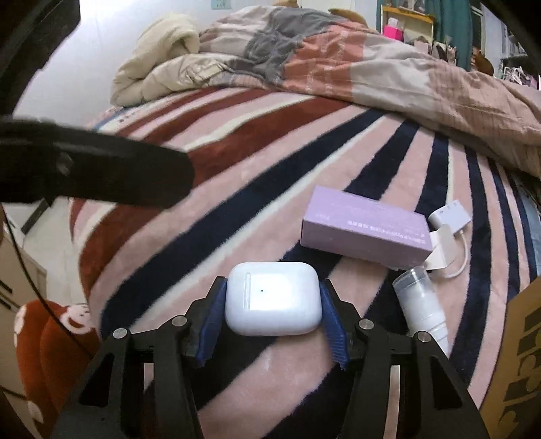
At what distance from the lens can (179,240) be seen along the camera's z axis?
0.147 meters

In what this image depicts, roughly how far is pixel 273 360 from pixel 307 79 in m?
0.464

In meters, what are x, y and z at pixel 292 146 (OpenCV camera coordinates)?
(0.025, -0.093, 0.218)

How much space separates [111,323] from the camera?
0.107 m

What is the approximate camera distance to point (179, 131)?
274mm

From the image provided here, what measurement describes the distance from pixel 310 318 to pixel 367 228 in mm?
60

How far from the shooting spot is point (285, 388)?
0.282ft

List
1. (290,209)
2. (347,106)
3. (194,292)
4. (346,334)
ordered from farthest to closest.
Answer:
(347,106) > (290,209) > (194,292) > (346,334)

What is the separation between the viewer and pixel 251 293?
0.097m

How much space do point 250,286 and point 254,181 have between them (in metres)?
0.109

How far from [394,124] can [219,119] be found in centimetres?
29.4

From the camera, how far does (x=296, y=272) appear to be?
0.339 feet

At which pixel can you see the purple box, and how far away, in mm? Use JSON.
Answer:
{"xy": [366, 229], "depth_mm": 112}

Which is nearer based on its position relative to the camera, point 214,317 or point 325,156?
point 214,317

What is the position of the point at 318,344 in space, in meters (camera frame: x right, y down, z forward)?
(0.027, 0.063, 0.101)

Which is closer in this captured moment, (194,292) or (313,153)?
(194,292)

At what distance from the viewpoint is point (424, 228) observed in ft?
0.351

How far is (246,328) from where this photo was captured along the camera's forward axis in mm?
92
